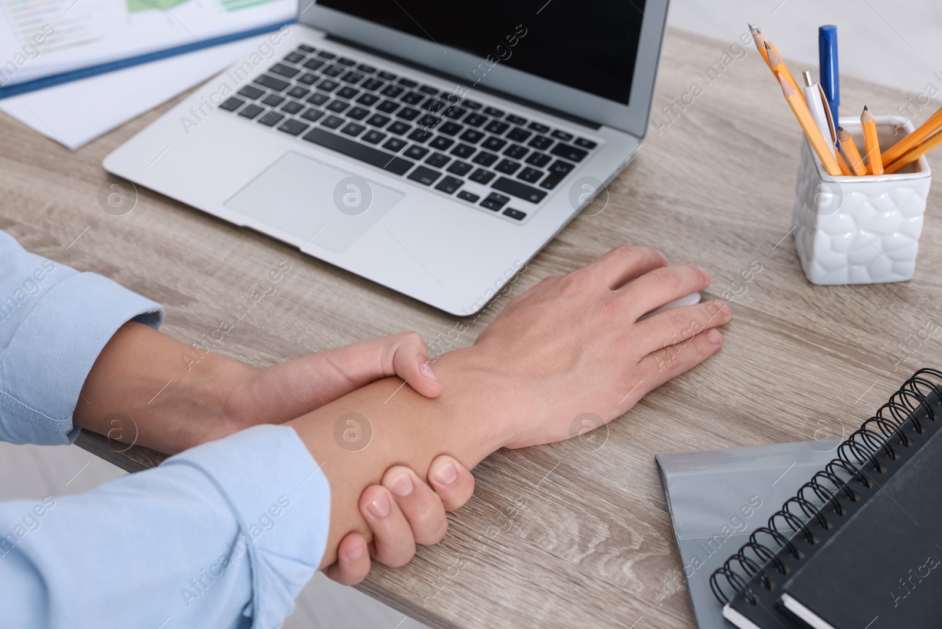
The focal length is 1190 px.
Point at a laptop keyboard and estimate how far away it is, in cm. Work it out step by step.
Pixel: (412, 129)
Edge pixels: (239, 89), (567, 174)
Span in pixels = √((567 - 239)² + (174 - 89)²) = 339 px
True span ≈ 27.2 cm
Depth = focal length · true span / span in pixels = 1190 · 27.2 / 339 = 95.5 cm
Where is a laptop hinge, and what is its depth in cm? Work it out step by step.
Pixel: (461, 82)
Edge pixels: (325, 37), (600, 127)
Span in pixels = √((600 - 325)² + (127 - 37)²) = 289 px
True span ≈ 23.2 cm
Depth = focal length · true span / span in pixels = 1190 · 23.2 / 289 = 95.5 cm
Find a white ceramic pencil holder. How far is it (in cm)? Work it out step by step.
Pixel: (860, 214)
Edge pixels: (832, 284), (898, 116)
Span in pixels = √((898 - 832)² + (284 - 116)²) = 180 px
True span ≈ 12.3 cm
Depth = focal length · true span / span in pixels = 1190 · 12.3 / 180 = 81.3 cm
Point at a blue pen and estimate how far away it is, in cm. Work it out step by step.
Pixel: (829, 67)
Edge pixels: (825, 25), (835, 124)
Span in pixels = √((835 - 825)² + (124 - 25)²) = 100 px
True span ≈ 6.7 cm
Depth = focal length · true span / span in pixels = 1190 · 6.7 / 100 = 79.7 cm
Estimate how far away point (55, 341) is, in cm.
78.6
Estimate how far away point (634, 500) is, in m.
0.729
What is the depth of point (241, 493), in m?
0.670
